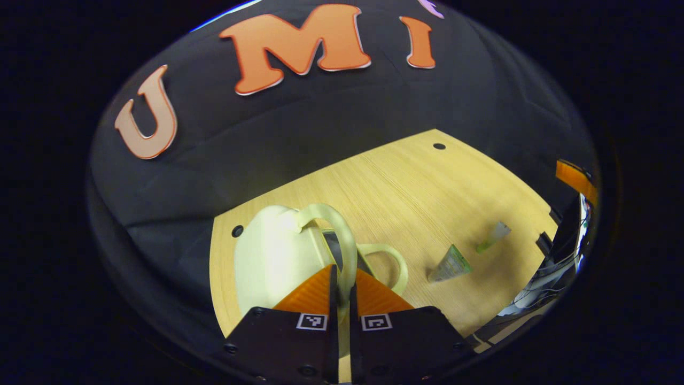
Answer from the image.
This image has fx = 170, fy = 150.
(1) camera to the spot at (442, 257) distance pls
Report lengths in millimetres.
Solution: 351 millimetres
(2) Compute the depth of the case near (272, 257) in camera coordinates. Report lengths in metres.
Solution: 0.143 metres
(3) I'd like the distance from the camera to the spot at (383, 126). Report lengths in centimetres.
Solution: 64.0 centimetres
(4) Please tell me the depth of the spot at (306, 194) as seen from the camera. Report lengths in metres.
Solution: 0.613 metres
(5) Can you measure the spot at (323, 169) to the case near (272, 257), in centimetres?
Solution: 58.9 centimetres
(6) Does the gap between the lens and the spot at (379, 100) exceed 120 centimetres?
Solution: no
